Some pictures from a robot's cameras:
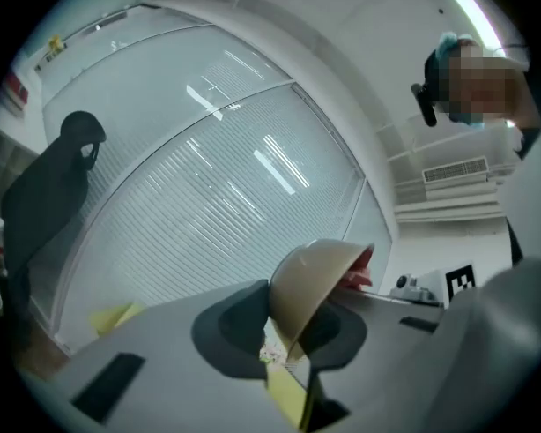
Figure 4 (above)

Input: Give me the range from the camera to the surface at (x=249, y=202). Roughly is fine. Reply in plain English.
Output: The depth of the surface at (x=249, y=202) is 57 cm.
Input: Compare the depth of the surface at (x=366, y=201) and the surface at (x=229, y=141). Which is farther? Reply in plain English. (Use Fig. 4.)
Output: Of the surface at (x=366, y=201) and the surface at (x=229, y=141), the more distant from the viewpoint is the surface at (x=366, y=201).
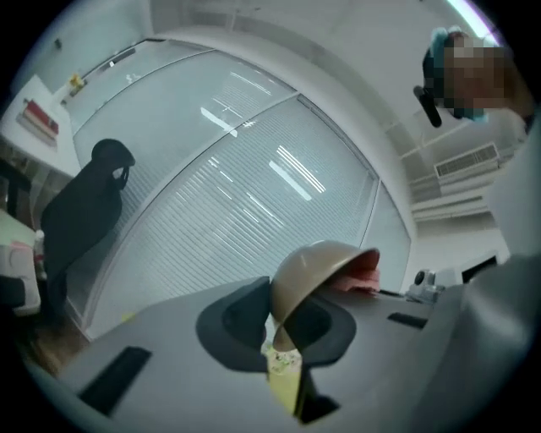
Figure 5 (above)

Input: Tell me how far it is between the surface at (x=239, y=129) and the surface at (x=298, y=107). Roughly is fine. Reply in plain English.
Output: The Euclidean distance from the surface at (x=239, y=129) to the surface at (x=298, y=107) measures 55 cm.
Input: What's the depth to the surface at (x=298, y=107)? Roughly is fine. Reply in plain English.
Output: The camera's distance to the surface at (x=298, y=107) comes out to 79 cm.
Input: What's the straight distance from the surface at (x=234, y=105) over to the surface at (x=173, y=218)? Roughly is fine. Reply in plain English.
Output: The distance separating the surface at (x=234, y=105) and the surface at (x=173, y=218) is roughly 72 cm.
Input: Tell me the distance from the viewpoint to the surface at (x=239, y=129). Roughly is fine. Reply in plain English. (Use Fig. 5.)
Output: The camera is separated from the surface at (x=239, y=129) by 61 cm.
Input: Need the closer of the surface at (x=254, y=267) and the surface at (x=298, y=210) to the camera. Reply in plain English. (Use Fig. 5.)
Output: The nearer to the camera, of the surface at (x=254, y=267) and the surface at (x=298, y=210), is the surface at (x=254, y=267).
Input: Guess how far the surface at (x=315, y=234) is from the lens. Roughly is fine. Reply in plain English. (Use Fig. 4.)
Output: The depth at the surface at (x=315, y=234) is 73 cm.
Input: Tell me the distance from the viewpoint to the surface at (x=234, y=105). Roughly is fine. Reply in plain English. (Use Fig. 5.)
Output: From the lens, the surface at (x=234, y=105) is about 61 cm away.
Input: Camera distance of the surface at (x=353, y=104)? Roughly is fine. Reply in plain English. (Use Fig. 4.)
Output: The photo places the surface at (x=353, y=104) at a depth of 115 cm.
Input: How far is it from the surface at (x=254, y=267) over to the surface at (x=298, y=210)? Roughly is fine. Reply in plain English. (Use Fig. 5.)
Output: Straight-line distance, the surface at (x=254, y=267) to the surface at (x=298, y=210): 35 cm.
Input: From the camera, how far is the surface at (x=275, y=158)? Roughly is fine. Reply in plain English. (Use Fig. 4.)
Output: Seen from the camera, the surface at (x=275, y=158) lies at a depth of 65 cm.
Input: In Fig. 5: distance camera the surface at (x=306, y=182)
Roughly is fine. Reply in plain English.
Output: Along the camera's viewing axis, the surface at (x=306, y=182) is 69 cm out.
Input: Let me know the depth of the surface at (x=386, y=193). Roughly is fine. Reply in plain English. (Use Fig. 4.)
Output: The surface at (x=386, y=193) lies at roughly 124 cm from the camera.
